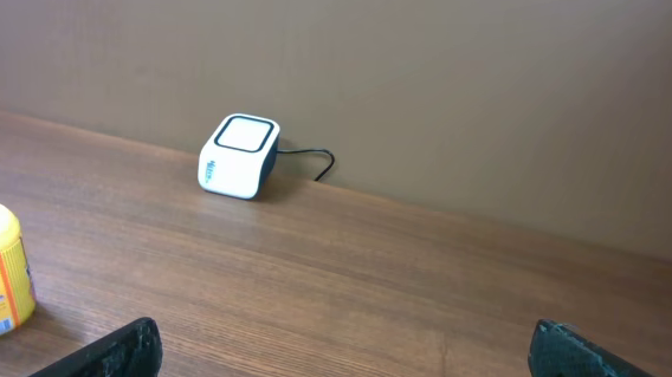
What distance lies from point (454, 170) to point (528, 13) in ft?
0.80

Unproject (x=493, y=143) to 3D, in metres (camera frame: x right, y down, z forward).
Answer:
(0.247, -0.070, 0.593)

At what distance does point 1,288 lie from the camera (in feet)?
0.90

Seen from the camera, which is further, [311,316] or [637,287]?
[637,287]

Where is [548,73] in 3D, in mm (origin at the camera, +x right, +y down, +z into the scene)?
(304, -164, 542)

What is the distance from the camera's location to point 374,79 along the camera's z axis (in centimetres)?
59.0

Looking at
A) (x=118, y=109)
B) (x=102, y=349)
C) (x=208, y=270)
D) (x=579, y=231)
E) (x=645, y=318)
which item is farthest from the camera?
(x=118, y=109)

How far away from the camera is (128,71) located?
0.66m

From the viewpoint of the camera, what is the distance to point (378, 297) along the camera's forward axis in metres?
0.40

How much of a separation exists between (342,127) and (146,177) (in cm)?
30.6

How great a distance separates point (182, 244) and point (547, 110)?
20.97 inches

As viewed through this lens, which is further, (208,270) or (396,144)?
(396,144)

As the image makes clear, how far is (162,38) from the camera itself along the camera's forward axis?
0.63 m

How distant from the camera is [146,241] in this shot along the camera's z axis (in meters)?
0.43

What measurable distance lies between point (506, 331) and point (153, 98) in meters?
0.64

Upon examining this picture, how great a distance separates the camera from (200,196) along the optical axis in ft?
1.77

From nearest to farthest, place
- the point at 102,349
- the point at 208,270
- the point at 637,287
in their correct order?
1. the point at 102,349
2. the point at 208,270
3. the point at 637,287

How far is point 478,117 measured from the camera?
1.911 feet

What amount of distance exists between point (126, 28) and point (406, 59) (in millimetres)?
454

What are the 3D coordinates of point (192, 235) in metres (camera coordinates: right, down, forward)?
(-0.168, 0.056, 0.452)

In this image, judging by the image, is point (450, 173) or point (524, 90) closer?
point (524, 90)

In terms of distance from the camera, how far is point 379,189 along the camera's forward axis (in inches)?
25.99

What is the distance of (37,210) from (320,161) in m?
0.39
